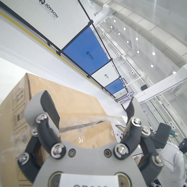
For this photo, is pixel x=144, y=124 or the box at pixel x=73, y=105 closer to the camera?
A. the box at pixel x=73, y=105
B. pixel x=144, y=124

B

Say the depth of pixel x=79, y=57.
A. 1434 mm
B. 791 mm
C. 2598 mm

C

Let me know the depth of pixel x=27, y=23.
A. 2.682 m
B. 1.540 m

B

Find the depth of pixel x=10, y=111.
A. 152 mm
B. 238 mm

A

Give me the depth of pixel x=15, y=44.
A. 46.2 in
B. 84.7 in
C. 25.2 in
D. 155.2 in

A

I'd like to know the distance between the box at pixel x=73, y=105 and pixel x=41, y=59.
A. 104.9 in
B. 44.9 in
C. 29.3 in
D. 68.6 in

D

